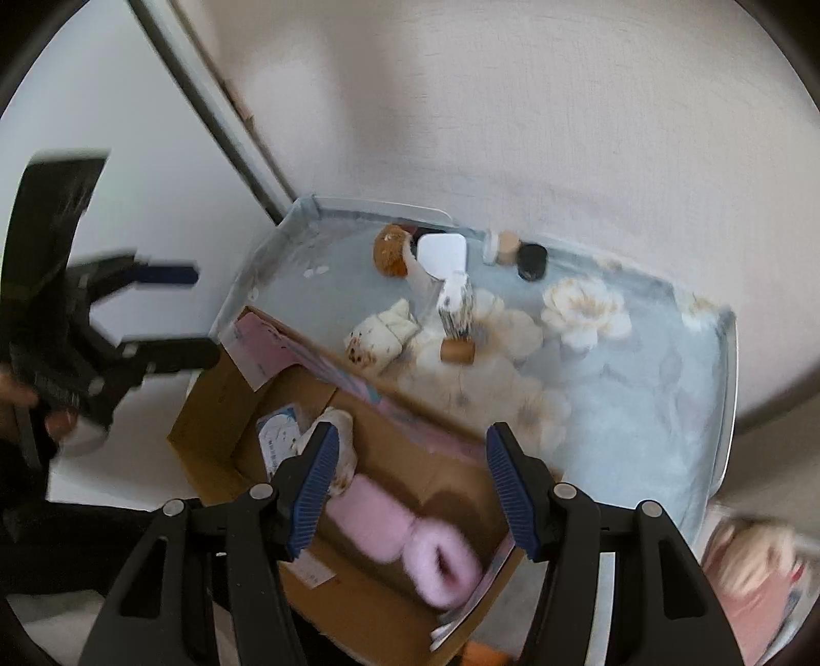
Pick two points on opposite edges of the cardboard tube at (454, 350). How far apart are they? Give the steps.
Physical size ≈ 3.4 cm
Endpoints: (440, 349), (475, 353)
Apparent size = √((475 − 440)² + (353 − 349)²) = 35 px
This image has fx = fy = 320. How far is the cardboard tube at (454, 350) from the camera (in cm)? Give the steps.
Distance from the camera = focal length × physical size / apparent size = 320 × 3.4 / 35 = 31.1 cm
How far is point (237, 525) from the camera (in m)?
0.060
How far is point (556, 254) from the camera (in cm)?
32.6
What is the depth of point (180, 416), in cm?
24.8
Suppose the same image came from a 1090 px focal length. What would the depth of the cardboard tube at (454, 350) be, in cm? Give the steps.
Distance from the camera = focal length × physical size / apparent size = 1090 × 3.4 / 35 = 105.9 cm
